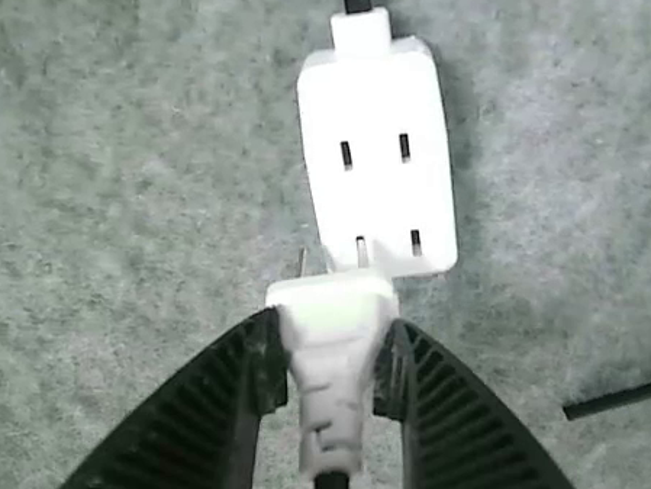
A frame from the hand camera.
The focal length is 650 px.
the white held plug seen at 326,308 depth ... 117 mm
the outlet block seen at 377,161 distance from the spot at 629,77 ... 60 mm
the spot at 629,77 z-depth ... 139 mm
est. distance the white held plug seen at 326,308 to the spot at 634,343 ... 98 mm
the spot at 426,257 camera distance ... 143 mm
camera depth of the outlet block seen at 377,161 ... 132 mm
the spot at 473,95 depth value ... 144 mm
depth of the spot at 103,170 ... 160 mm
